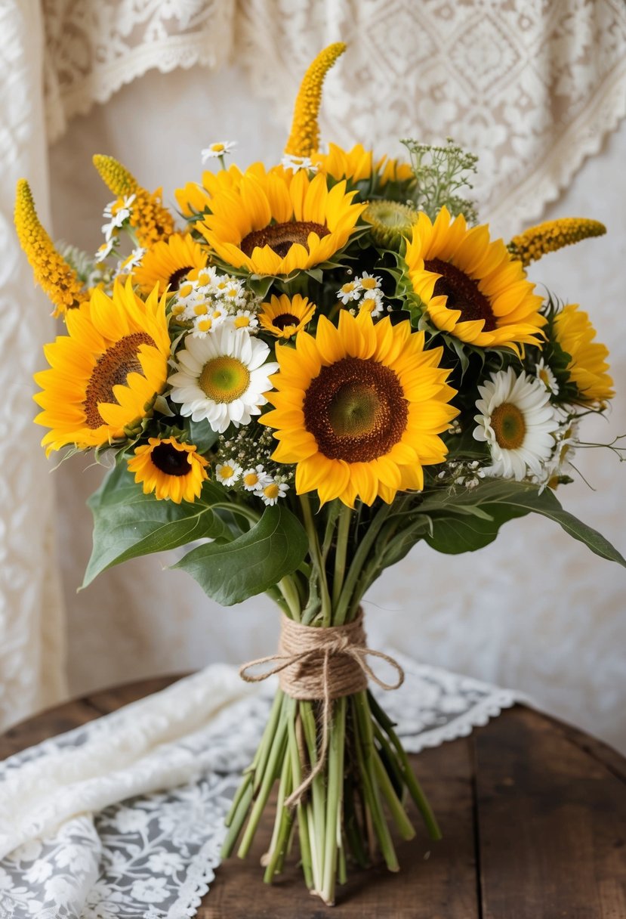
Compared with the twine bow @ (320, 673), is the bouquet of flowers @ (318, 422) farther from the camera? no
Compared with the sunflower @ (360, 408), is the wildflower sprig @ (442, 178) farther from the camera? yes
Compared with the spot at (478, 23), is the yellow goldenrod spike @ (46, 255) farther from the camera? no
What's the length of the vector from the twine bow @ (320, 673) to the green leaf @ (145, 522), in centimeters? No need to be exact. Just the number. 16
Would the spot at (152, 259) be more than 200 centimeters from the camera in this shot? no
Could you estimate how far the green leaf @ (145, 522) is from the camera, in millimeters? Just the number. 800
